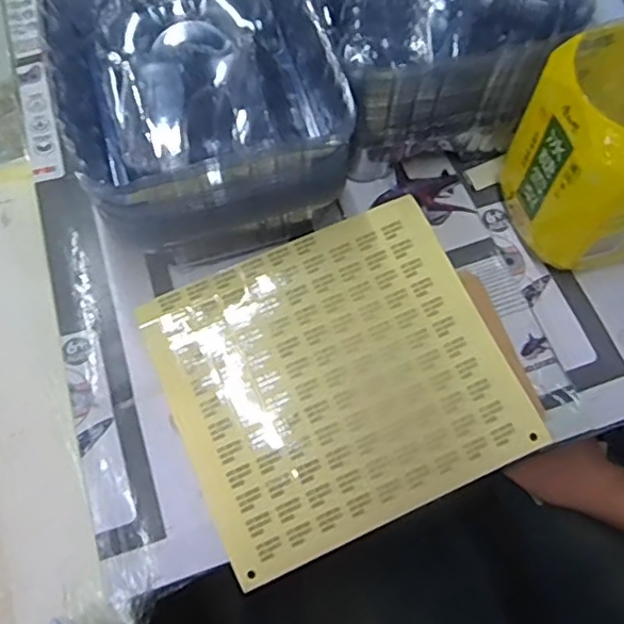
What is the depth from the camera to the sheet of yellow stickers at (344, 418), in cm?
40.6
